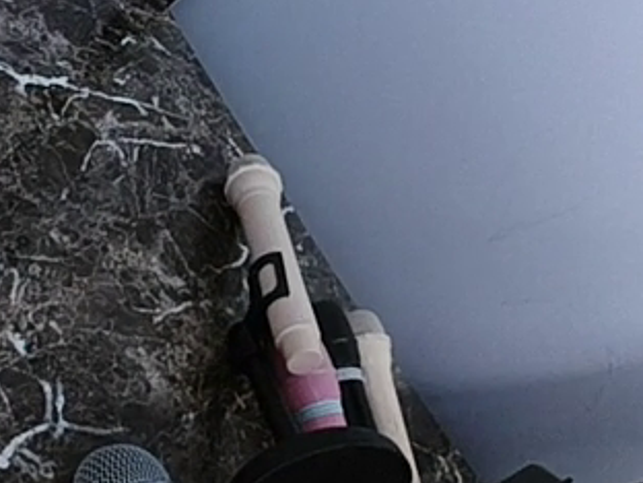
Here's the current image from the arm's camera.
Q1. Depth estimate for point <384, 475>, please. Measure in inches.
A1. It's 15.0 inches away.

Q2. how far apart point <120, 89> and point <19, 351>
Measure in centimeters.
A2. Straight line: 28.6 centimeters.

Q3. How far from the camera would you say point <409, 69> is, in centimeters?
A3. 72.1 centimeters or so.

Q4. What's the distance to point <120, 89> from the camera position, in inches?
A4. Point <120, 89> sits about 22.4 inches away.

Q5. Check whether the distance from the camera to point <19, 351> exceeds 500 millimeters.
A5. No

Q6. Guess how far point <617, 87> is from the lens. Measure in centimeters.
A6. Maybe 64.2 centimeters.

